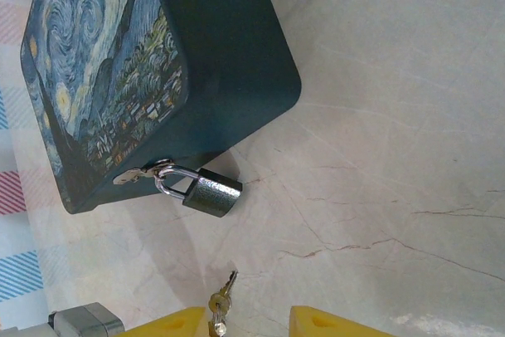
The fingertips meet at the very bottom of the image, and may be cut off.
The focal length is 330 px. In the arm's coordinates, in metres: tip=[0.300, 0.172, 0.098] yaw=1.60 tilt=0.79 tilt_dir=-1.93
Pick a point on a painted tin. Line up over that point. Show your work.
Painted tin: pixel (148, 83)
Going straight down, the gripper lands at: (372, 247)
Offset right in the image ≈ -0.063 m
Offset up in the image ≈ 0.075 m
Image right, in the arm's axes = (cos(yaw), sin(yaw)) = (cos(1.60), sin(1.60)) = (-0.029, 1.000)
Image up, in the arm's axes = (-sin(yaw), cos(yaw)) = (-1.000, -0.029)
Move = offset right × image right + offset up × image up = -0.063 × (-0.029, 1.000) + 0.075 × (-1.000, -0.029) = (-0.073, -0.065) m
New position = tip + move = (0.300, 0.172) + (-0.073, -0.065) = (0.227, 0.107) m
Distance to move = √((-0.073)² + (-0.065)²) = 0.098 m
Lined up before moving (within 0.02 m)? 0.098 ≥ 0.02, so no
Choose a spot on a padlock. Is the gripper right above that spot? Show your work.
Padlock: pixel (211, 193)
Going straight down, the gripper lands at: (372, 247)
Offset right in the image ≈ -0.090 m
Offset up in the image ≈ 0.020 m
Image right, in the arm's axes = (cos(yaw), sin(yaw)) = (cos(1.60), sin(1.60)) = (-0.029, 1.000)
Image up, in the arm's axes = (-sin(yaw), cos(yaw)) = (-1.000, -0.029)
Move = offset right × image right + offset up × image up = -0.090 × (-0.029, 1.000) + 0.020 × (-1.000, -0.029) = (-0.017, -0.091) m
New position = tip + move = (0.300, 0.172) + (-0.017, -0.091) = (0.283, 0.081) m
Distance to move = √((-0.017)² + (-0.091)²) = 0.093 m
Lined up (within 0.02 m)? 0.093 ≥ 0.02, so no
